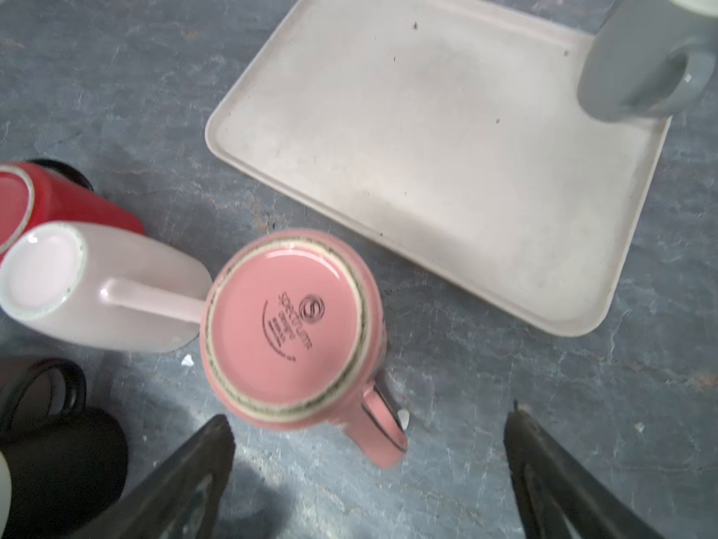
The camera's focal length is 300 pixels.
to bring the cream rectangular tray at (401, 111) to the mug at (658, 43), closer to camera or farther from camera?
closer

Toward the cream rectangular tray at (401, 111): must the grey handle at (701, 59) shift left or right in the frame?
left

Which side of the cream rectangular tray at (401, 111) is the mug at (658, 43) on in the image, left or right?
right

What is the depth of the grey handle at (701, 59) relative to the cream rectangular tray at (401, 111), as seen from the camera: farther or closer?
closer

